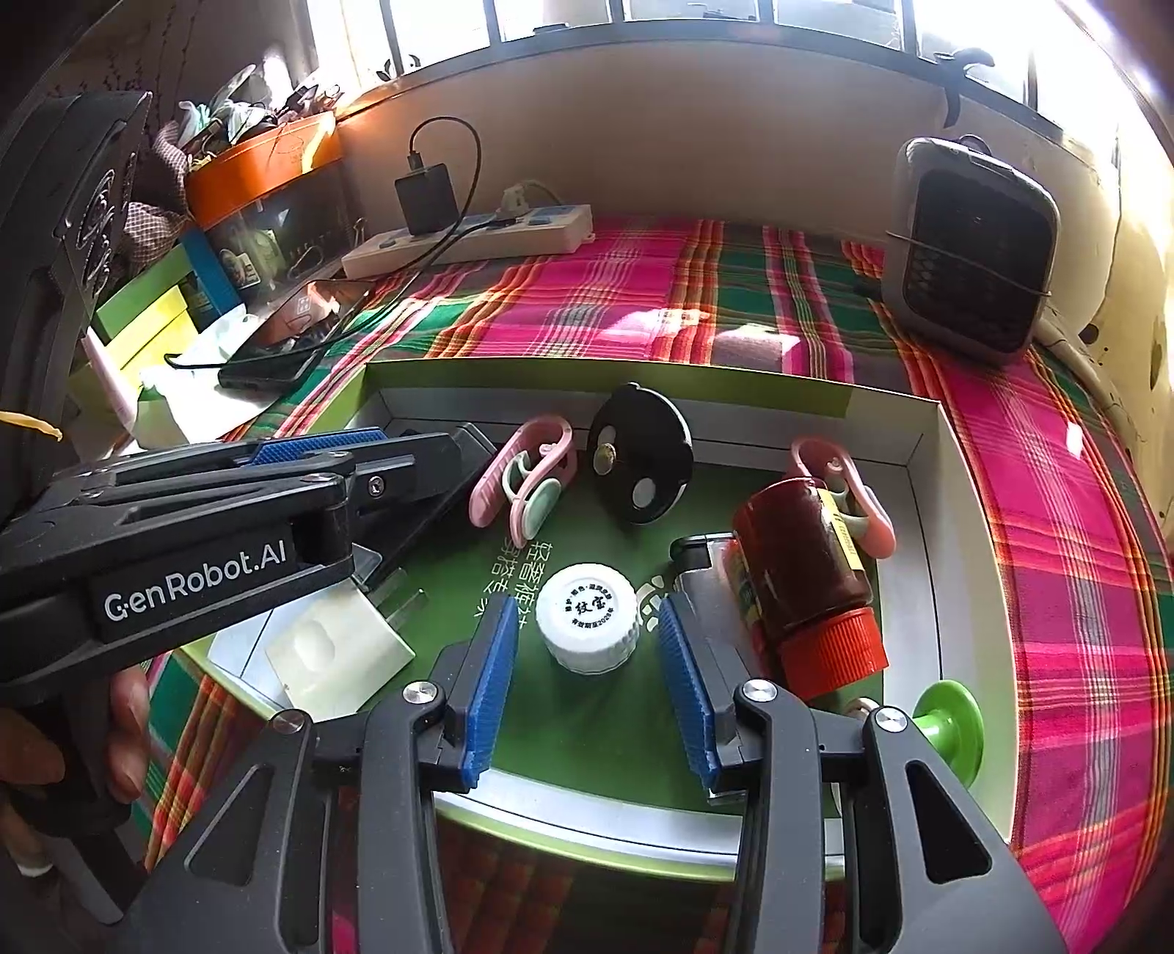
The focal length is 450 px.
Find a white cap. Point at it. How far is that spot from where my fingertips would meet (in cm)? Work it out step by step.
Where the fingertips would meet: pixel (587, 616), depth ~ 12.9 cm
White cap: pixel (588, 614), depth ~ 11.1 cm
Forward = object depth - fingertip depth = 11.1 - 12.9 = -1.8 cm
Right of the fingertips ~ 0.0 cm
Down from the fingertips ~ -0.6 cm
Distance = sqrt(forward**2 + right**2 + down**2) = sqrt((-1.8)**2 + 0.0**2 + (-0.6)**2) = 1.9 cm
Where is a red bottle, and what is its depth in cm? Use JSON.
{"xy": [805, 568], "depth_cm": 10.1}
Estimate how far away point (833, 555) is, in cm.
10.0
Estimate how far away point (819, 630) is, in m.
0.095
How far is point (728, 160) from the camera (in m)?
0.323
